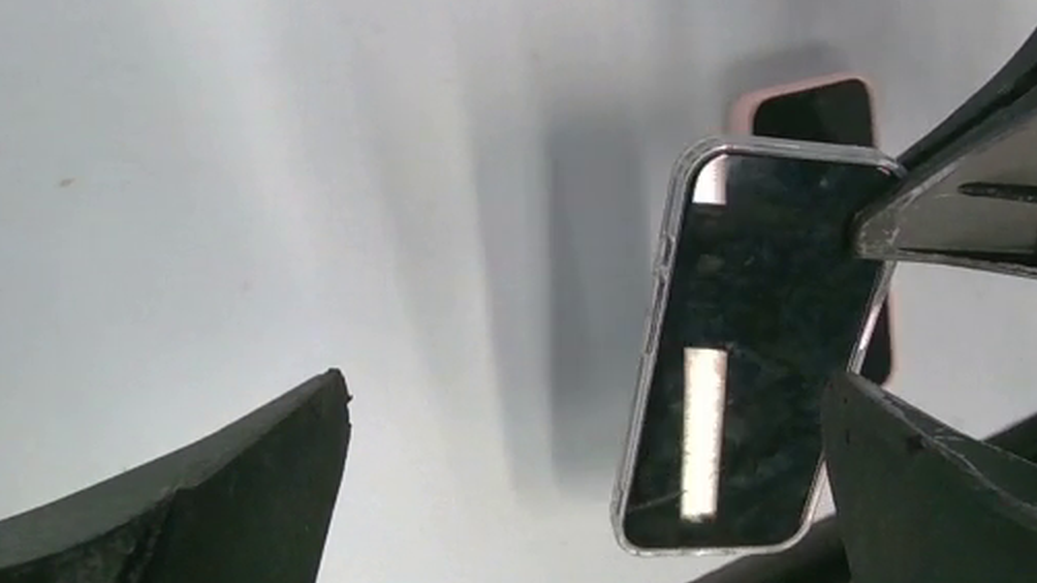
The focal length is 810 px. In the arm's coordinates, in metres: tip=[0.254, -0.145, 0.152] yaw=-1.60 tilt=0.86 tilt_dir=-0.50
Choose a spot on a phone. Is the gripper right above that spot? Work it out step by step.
Phone: pixel (765, 300)
Spot straight below the gripper: (389, 298)
Error right in the image ~ 0.097 m
Error up in the image ~ 0.003 m
Image right, in the arm's axes = (cos(yaw), sin(yaw)) = (cos(-1.60), sin(-1.60)) = (-0.029, -1.000)
Image up, in the arm's axes = (-sin(yaw), cos(yaw)) = (1.000, -0.029)
Move = error right * image right + error up * image up = 0.097 * (-0.029, -1.000) + 0.003 * (1.000, -0.029) = (0.000, -0.097) m
New position = tip + move = (0.254, -0.145) + (0.000, -0.097) = (0.254, -0.242) m
Distance to move = sqrt(0.000**2 + (-0.097)**2) = 0.097 m
Lined up (within 0.02 m)? 0.097 >= 0.02, so no
